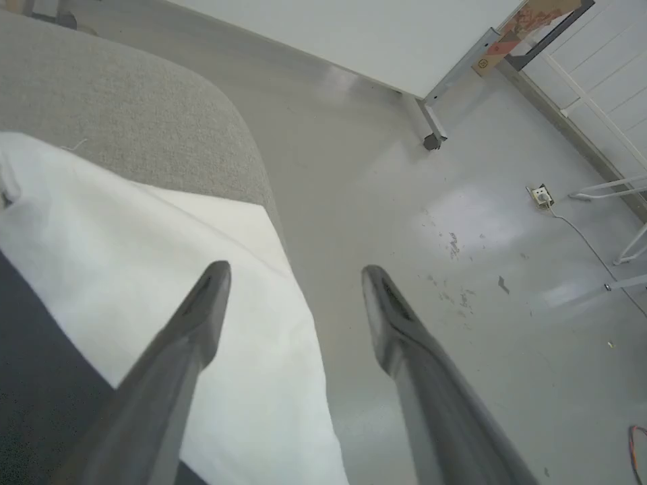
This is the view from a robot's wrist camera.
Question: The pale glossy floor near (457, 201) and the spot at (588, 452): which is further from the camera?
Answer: pale glossy floor near (457, 201)

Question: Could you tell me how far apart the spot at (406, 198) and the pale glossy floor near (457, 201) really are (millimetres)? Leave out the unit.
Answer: 264

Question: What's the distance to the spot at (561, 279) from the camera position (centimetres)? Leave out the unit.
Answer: 131

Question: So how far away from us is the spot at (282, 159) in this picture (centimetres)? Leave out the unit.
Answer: 80

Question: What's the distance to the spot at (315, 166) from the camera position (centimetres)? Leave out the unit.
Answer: 86

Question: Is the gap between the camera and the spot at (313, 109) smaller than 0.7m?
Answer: no

